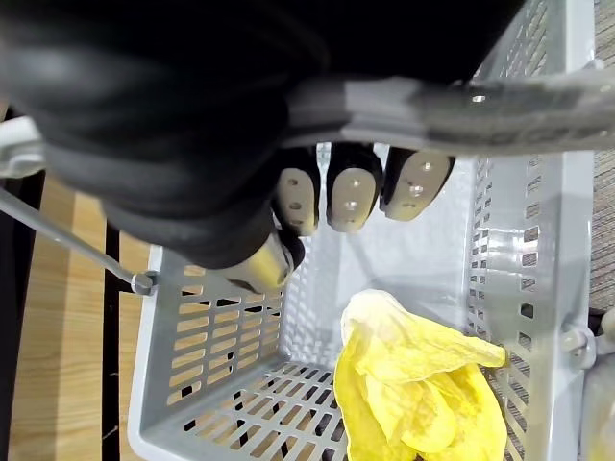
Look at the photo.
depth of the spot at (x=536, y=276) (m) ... 0.149
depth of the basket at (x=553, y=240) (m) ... 0.133
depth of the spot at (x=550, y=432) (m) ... 0.122
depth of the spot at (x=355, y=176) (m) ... 0.082
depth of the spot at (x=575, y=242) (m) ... 0.126
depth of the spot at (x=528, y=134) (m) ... 0.056
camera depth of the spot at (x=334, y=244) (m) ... 0.361
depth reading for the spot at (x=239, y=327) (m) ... 0.311
